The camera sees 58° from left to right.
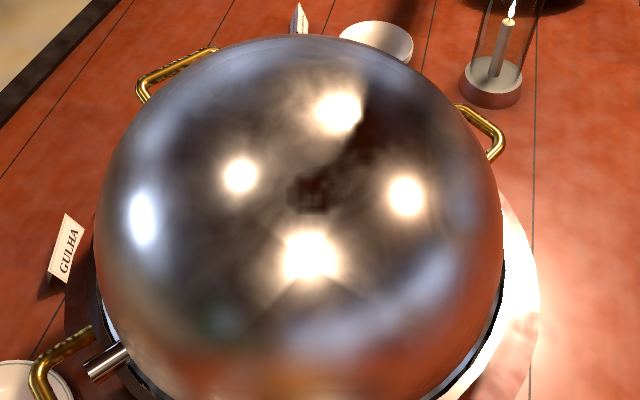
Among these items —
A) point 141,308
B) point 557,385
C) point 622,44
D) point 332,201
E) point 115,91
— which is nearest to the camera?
point 332,201

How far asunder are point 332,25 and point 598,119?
563mm

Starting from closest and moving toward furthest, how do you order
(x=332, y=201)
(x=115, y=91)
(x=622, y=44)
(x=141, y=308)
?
(x=332, y=201) → (x=141, y=308) → (x=115, y=91) → (x=622, y=44)

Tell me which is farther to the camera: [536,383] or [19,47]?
[19,47]

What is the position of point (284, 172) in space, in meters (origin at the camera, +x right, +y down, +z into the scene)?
(-0.025, -0.019, 0.409)

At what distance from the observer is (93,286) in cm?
57.0

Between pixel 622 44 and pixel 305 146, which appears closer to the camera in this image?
pixel 305 146

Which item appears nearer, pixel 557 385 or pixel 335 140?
pixel 335 140

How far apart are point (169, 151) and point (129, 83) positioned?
76.6cm

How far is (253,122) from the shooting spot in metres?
0.427

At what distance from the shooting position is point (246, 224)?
40.5cm

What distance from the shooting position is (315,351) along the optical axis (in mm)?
416

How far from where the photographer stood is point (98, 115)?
3.550 ft

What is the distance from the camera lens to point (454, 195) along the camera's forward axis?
17.68 inches

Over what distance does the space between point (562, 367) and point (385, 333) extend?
1.538 feet

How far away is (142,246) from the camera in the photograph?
43.7 centimetres

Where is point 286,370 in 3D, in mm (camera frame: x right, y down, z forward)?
(-24, 124, 422)

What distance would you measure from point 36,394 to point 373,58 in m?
0.409

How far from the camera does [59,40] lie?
120.5 cm

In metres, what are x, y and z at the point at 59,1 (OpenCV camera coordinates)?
(-1.252, -0.954, 2.799)

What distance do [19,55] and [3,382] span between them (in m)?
2.186

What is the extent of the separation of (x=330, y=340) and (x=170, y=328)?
4.77 inches

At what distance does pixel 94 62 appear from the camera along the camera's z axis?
117.6cm
